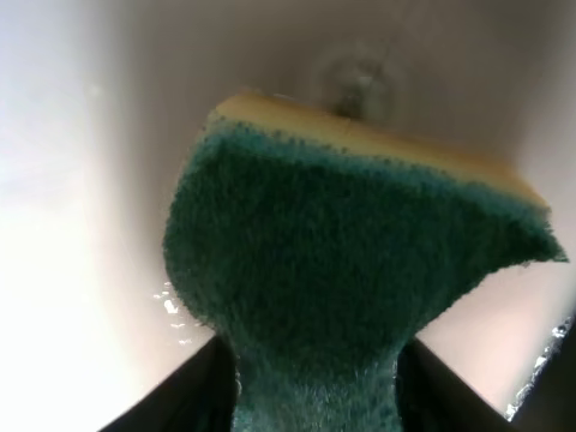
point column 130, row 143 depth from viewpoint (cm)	8.3
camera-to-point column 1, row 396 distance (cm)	11.2
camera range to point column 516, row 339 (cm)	10.5
